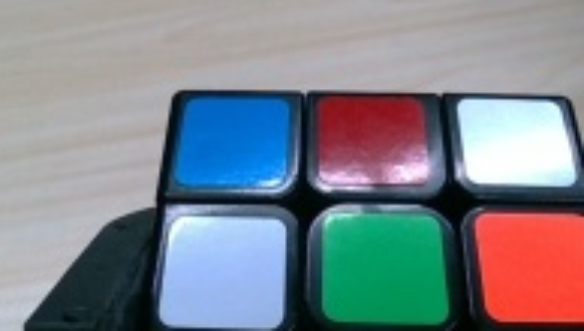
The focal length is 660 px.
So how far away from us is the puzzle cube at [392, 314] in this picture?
80 millimeters

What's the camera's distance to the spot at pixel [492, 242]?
86 millimeters

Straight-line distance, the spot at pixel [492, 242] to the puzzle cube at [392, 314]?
17 millimeters

